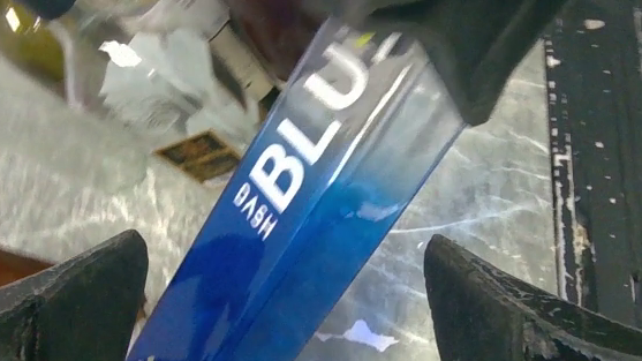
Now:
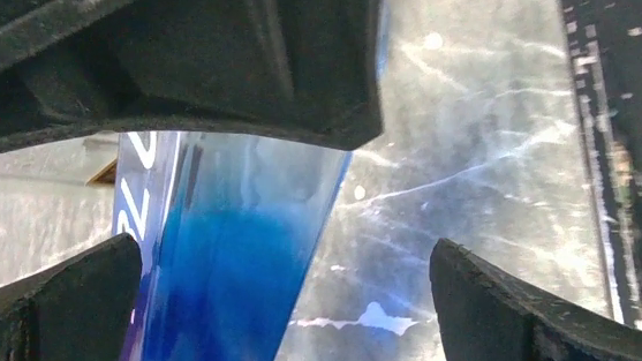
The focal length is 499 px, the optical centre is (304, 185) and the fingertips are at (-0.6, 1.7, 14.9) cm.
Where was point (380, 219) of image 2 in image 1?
[380, 251]
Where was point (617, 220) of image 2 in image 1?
[573, 277]
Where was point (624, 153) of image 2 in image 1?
[581, 229]
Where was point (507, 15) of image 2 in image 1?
[508, 113]
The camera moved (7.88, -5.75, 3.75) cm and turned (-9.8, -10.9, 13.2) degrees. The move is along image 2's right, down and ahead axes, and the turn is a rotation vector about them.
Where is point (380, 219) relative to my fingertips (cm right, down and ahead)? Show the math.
Match in image 1: (380, 251)
Lens distortion: small
With the camera's turn undone = (380, 251) rotated by (9.8, 10.9, -13.2) degrees = (484, 136)
Disparity in x = 484 − 380 = 104 px
Pixels from centre = 484 − 304 = 180 px
Depth = (focal length × move right − pixels from centre × move ahead) / disparity = (499 × 7.88 − 180 × 3.75) / 104 = (3932.12 − 675) / 104 = 3257.12 / 104 = 31.3 cm
Right of the camera = (x − centre x) × depth / focal length = (380 − 304) × 31.3 / 499 = 4.8 cm
Down from the camera = (y − centre y) × depth / focal length = (219 − 185) × 31.3 / 499 = 2.1 cm
From the fingertips = (right, down, depth) − fingertips = (4.8, 2.1, 31.3) − (-0.6, 1.7, 14.9) = (5.4, 0.4, 16.4) cm
Between the fingers? no
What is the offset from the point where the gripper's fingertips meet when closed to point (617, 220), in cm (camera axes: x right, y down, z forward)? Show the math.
Match in image 1: (573, 277)
Lens distortion: small
With the camera's turn undone = (573, 277) rotated by (9.8, 10.9, -13.2) degrees = (715, 114)
Disparity in y = 114 − 220 = -106 px
Pixels from centre = 114 − 185 = -71 px
Depth = (focal length × move down − pixels from centre × move ahead) / disparity = (499 × (-5.75) − (-71) × 3.75) / (-106) = (-2869.25 − (-266.25)) / (-106) = -2603 / (-106) = 24.6 cm
Right of the camera ≈ 15.6 cm
Down from the camera ≈ 1.8 cm
From the fingertips = (right, down, depth) − fingertips = (15.6, 1.8, 24.6) − (-0.6, 1.7, 14.9) = (16.2, 0.1, 9.7) cm
Between the fingers? no
